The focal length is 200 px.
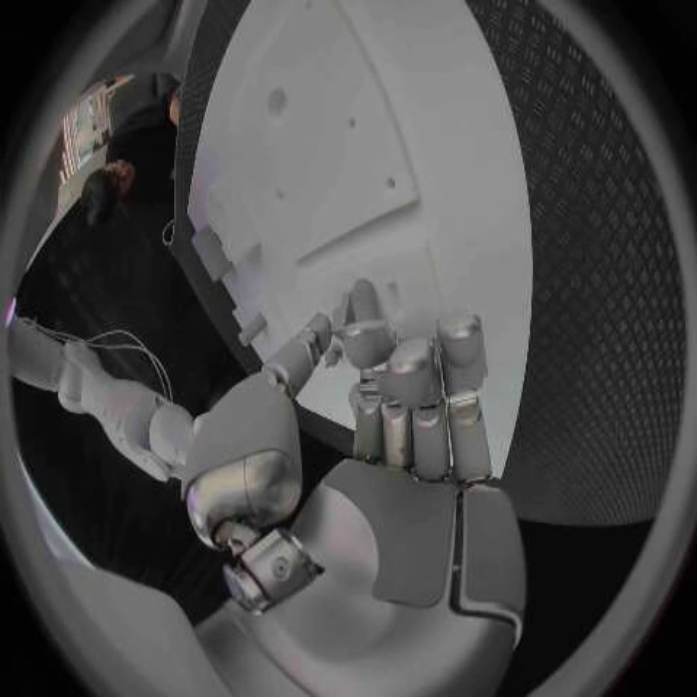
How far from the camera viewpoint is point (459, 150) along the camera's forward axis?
0.062m

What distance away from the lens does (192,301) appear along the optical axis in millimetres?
479

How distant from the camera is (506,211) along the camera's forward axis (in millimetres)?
64

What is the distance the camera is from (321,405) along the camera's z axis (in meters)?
0.318

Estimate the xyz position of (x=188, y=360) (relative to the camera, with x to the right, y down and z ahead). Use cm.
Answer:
(-49.0, 2.5, 47.7)

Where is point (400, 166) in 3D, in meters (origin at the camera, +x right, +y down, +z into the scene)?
(0.022, -0.067, 0.074)

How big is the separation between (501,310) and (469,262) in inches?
1.12

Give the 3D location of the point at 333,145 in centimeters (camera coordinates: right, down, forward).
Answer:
(-0.9, -8.6, 8.3)

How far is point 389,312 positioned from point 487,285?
0.199 ft

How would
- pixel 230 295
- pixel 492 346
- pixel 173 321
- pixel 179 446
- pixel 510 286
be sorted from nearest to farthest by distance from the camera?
pixel 510 286 → pixel 492 346 → pixel 179 446 → pixel 230 295 → pixel 173 321

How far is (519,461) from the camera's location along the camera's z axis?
144 mm

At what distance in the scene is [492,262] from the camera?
3.15 inches

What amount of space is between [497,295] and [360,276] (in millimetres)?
81

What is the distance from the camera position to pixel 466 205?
2.90 inches

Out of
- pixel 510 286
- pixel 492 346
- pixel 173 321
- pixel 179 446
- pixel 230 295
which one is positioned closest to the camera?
pixel 510 286

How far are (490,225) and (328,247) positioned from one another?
0.102m

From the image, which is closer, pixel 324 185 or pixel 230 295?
pixel 324 185

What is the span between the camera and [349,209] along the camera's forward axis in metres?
0.101

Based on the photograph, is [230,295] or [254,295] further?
[230,295]

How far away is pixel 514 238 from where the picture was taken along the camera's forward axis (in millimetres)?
68

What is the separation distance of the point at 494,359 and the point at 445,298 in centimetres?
4.6

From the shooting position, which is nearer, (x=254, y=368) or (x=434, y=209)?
(x=434, y=209)

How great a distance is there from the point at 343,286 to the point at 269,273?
0.102 metres
